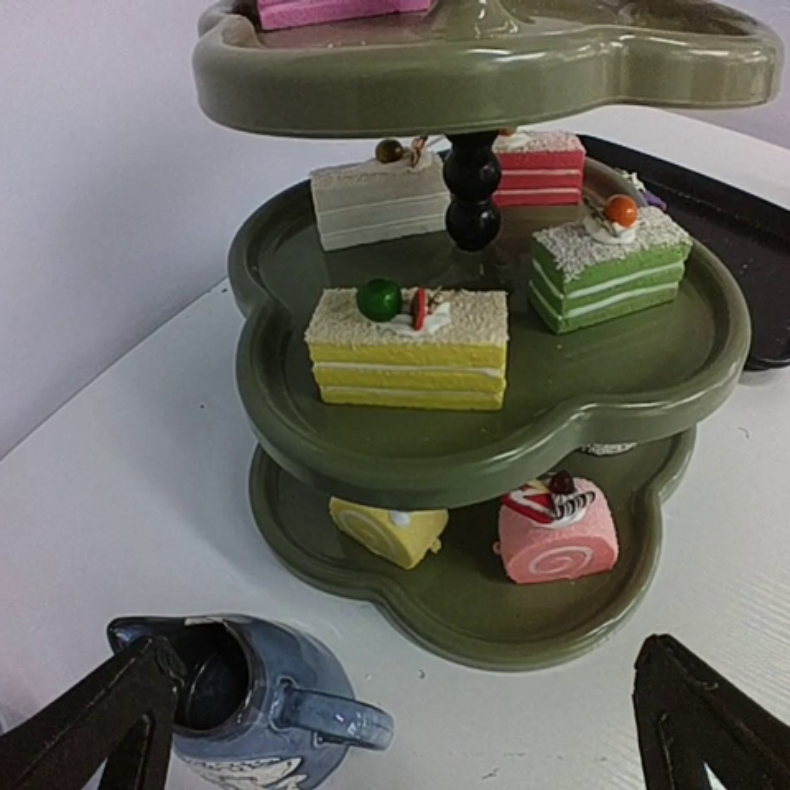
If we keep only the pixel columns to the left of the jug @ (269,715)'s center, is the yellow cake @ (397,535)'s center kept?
No
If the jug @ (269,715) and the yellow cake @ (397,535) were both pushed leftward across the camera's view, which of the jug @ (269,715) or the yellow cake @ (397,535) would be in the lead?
The jug
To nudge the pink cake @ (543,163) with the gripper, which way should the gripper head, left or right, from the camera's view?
Right
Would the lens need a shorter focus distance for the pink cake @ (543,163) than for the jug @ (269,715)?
No
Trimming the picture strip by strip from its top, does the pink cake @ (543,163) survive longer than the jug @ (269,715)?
No
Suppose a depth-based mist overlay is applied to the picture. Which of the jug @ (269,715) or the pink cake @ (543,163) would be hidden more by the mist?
The pink cake
